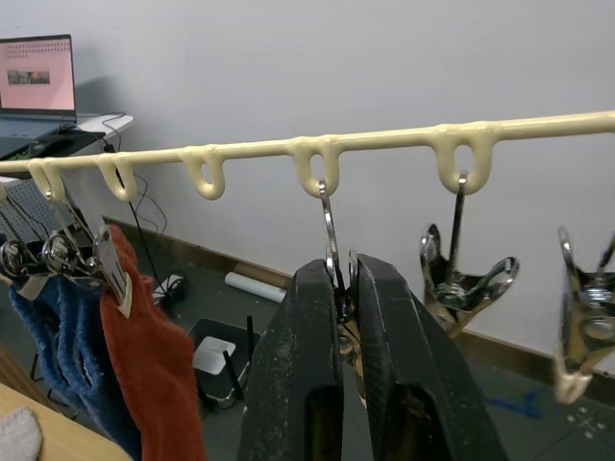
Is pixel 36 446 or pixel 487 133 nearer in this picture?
pixel 487 133

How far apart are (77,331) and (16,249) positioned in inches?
1.92

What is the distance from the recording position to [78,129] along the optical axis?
3.364 ft

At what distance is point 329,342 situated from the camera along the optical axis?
2.59 inches

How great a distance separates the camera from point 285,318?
7.4cm

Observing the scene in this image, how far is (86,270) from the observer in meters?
0.166

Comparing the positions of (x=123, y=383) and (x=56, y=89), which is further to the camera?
(x=56, y=89)

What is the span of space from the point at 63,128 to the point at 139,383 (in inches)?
43.16

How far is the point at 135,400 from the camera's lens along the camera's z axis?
188 millimetres

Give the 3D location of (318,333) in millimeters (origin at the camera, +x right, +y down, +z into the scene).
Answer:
(2, 19, 67)

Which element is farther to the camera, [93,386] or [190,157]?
[93,386]

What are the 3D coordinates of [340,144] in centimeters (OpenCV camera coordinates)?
(0.9, -2.2, 10.1)

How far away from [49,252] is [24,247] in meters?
0.019

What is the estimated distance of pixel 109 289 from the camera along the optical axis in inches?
6.98

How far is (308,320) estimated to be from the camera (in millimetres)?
70

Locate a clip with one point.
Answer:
(336, 279)

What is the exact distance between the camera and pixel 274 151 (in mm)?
107
